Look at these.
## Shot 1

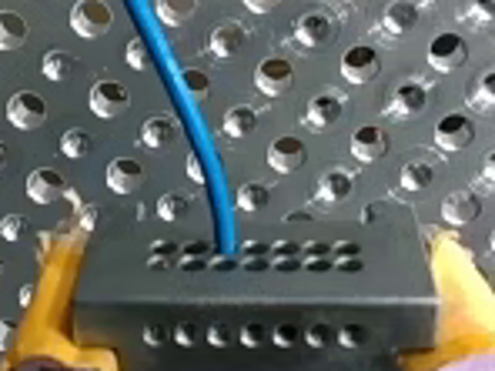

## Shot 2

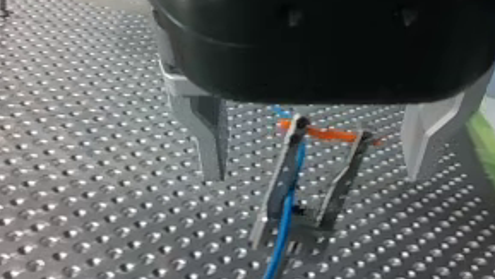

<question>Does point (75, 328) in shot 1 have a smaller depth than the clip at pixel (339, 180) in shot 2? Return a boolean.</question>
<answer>true</answer>
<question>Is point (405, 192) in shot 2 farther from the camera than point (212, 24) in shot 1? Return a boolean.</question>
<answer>true</answer>
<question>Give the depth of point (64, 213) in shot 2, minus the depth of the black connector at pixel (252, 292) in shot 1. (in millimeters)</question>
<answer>233 millimetres</answer>
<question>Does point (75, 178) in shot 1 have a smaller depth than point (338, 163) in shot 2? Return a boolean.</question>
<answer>true</answer>
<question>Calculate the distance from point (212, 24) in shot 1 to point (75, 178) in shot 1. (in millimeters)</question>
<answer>roughly 52 millimetres</answer>
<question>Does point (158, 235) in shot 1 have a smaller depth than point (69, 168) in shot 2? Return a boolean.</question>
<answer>true</answer>
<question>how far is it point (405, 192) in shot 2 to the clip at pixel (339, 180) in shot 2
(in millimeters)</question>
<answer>roughly 299 millimetres</answer>
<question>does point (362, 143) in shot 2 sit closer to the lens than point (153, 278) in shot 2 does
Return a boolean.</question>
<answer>true</answer>
